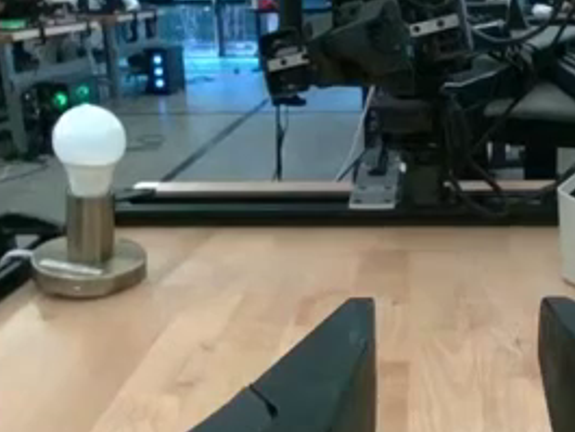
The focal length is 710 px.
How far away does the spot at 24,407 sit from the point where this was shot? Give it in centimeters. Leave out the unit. 47.0
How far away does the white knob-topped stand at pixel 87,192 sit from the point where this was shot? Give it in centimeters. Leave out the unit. 62.2
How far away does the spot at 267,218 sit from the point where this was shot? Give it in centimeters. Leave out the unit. 77.6
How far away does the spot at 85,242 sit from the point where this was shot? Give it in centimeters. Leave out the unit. 63.5
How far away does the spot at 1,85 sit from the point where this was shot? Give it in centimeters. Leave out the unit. 492.8
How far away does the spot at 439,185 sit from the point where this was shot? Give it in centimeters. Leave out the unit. 74.7
